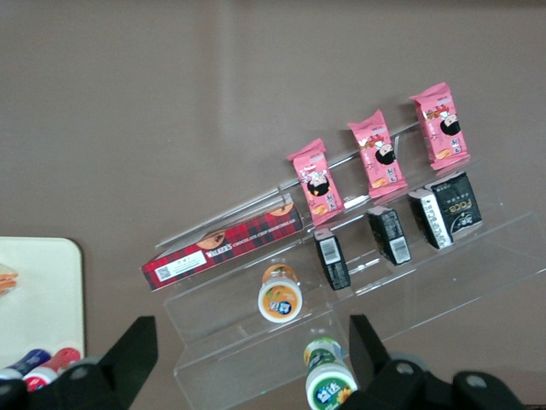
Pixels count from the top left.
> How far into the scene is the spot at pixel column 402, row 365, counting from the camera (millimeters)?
around 95 millimeters
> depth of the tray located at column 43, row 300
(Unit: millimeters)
around 591 millimeters
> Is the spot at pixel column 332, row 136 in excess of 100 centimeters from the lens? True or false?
false
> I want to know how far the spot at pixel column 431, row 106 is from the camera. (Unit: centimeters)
around 49.3 centimeters
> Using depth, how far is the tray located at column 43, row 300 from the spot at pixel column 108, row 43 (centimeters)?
around 46.9 centimeters
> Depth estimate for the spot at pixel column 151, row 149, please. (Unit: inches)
around 22.3 inches
